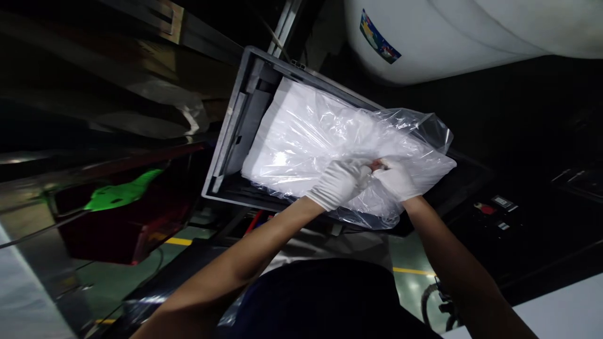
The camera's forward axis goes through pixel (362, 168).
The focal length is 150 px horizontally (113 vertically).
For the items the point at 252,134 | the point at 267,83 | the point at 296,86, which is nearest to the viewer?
the point at 267,83

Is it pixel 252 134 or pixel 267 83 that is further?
pixel 252 134

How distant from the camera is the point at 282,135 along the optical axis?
1.049 feet

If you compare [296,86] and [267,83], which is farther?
[296,86]

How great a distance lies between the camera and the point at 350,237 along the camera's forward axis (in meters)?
0.476

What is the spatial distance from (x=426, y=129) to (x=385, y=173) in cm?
13.8

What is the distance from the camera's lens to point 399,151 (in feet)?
1.228

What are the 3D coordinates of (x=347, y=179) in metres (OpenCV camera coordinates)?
(-0.027, 0.027, 0.280)

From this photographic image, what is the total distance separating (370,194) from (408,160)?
151 mm

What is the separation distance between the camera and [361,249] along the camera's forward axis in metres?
0.450

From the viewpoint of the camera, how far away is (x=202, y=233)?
4.930 ft

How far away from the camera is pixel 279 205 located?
1.223ft

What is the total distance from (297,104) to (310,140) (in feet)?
0.299

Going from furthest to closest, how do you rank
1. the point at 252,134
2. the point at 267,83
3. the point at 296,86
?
the point at 252,134 → the point at 296,86 → the point at 267,83

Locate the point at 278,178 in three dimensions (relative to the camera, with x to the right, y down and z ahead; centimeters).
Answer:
(-20.1, 3.0, 36.6)

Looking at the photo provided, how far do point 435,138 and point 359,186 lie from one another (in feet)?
0.635

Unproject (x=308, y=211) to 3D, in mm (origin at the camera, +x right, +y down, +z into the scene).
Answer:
(-91, 97, 258)

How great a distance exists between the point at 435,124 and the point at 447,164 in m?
0.185

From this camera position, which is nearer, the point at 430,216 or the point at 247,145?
the point at 430,216

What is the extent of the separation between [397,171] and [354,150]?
0.366 ft

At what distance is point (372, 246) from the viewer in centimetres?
46.5

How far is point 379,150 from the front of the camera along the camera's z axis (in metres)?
0.376

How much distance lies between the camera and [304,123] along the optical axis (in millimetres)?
308
